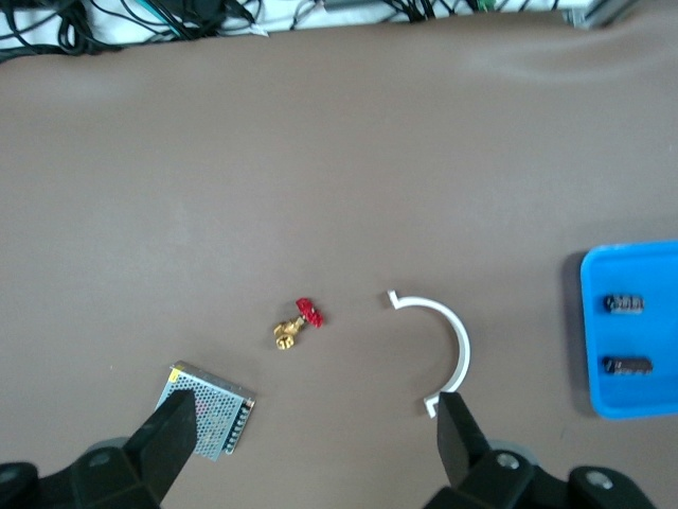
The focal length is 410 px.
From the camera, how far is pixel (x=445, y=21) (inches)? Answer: roughly 25.4 in
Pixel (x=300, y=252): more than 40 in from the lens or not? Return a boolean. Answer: false
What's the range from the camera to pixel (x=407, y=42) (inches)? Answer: roughly 25.3 in
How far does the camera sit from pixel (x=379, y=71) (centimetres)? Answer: roughly 63.8 cm
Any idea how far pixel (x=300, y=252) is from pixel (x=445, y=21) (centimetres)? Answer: roughly 43.2 cm
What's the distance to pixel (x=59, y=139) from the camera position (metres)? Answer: roughly 0.610 m
